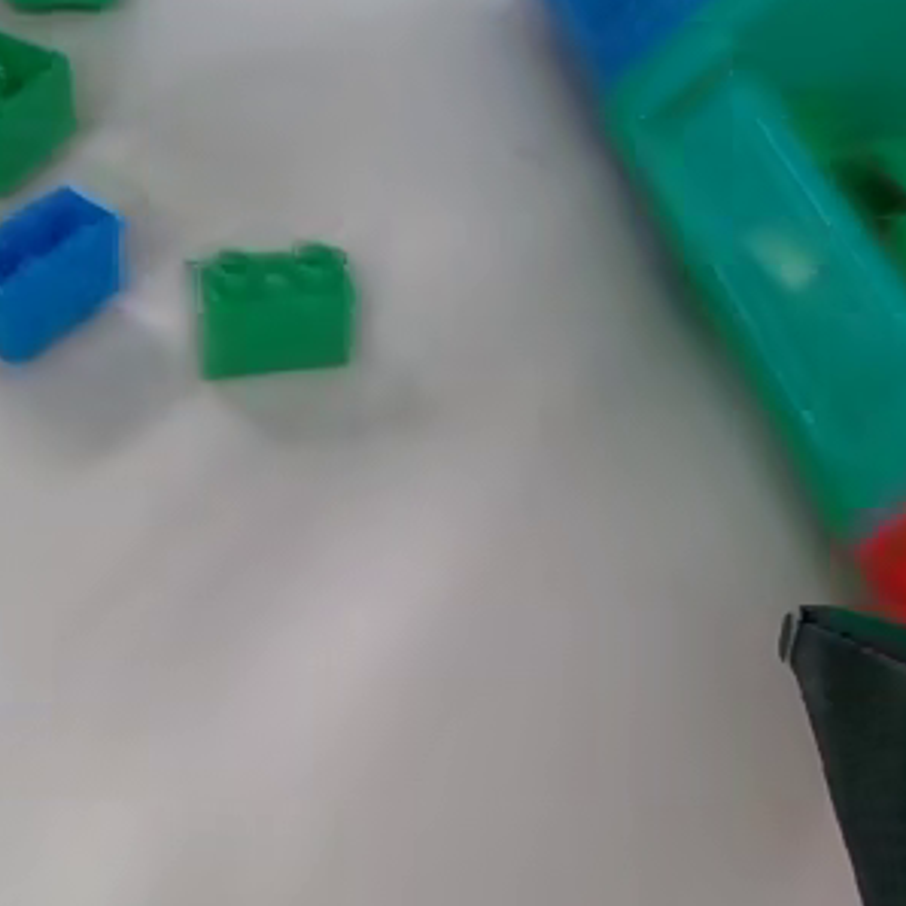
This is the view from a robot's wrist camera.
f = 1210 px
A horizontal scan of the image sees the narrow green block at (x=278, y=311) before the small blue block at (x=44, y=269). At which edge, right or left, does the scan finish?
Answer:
left
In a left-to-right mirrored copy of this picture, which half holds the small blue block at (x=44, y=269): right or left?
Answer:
right
